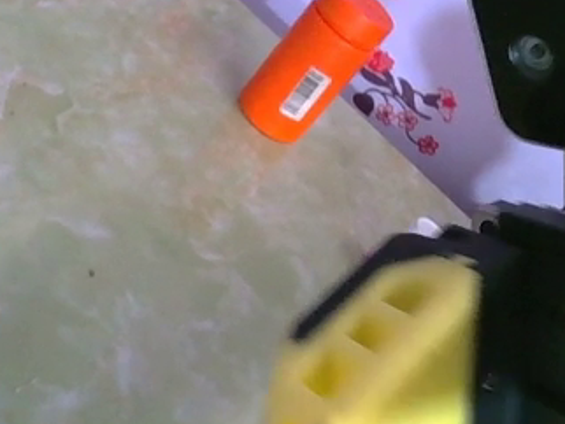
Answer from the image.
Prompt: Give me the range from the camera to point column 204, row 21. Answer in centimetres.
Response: 54.0

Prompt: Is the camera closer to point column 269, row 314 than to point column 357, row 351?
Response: No.

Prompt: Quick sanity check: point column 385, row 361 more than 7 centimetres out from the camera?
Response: Yes.

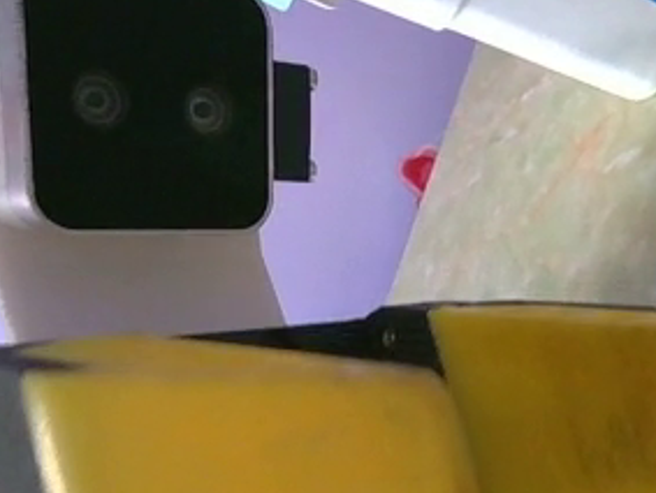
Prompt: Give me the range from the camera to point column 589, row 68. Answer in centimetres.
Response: 39.2

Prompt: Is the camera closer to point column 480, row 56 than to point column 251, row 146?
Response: No.

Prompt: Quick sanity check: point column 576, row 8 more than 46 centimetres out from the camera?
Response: No.

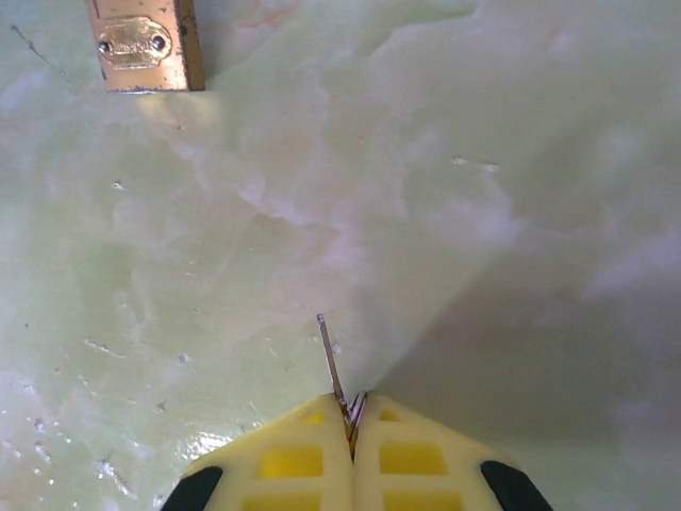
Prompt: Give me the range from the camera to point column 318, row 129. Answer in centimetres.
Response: 10.8

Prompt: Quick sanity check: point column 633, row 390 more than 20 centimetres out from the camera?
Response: No.

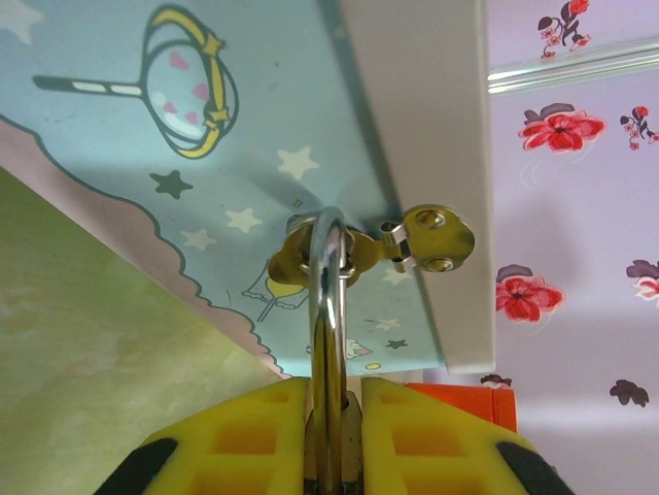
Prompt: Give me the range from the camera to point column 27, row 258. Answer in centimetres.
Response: 8.5

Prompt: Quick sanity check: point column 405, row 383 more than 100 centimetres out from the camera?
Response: No.

